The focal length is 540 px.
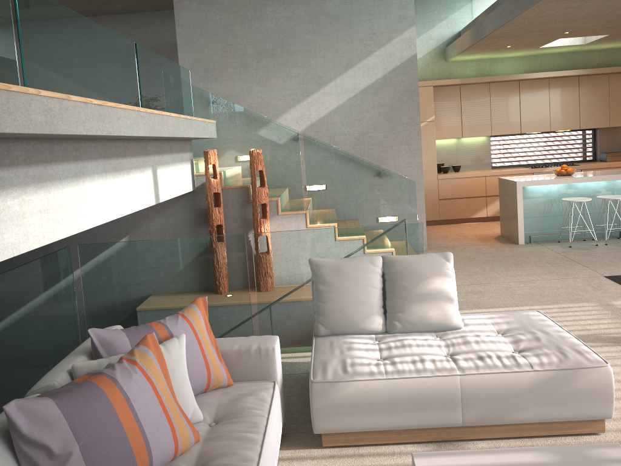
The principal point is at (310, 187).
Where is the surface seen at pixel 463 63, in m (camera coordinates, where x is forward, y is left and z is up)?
(9.97, -2.85, 2.32)

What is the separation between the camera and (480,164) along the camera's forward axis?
10.1 m

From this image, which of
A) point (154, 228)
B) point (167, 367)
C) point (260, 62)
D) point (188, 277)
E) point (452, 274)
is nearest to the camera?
point (167, 367)

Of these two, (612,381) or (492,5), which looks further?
(492,5)

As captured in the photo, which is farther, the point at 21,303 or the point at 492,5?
the point at 492,5

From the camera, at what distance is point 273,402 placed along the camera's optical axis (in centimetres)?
266

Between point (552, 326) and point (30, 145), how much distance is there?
3225 mm

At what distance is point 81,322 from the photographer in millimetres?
6399

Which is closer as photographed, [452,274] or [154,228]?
[452,274]

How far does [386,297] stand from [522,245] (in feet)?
15.4

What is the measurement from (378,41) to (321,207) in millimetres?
2624

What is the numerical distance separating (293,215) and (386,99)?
7.71ft

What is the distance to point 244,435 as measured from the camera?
2311 millimetres

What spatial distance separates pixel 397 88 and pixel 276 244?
158 inches

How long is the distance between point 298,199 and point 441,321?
3.12 metres

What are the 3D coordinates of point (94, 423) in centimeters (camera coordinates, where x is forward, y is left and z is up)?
(188, 76, -83)

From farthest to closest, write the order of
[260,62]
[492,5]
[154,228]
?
[492,5], [260,62], [154,228]

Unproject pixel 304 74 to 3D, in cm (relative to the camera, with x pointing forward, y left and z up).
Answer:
(745, 9, 158)

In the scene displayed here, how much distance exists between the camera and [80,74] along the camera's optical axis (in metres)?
3.27

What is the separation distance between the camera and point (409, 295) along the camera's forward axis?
3431mm

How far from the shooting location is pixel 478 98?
31.6ft

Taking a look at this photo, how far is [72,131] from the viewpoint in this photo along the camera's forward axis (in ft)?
8.76

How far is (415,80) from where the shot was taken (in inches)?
292
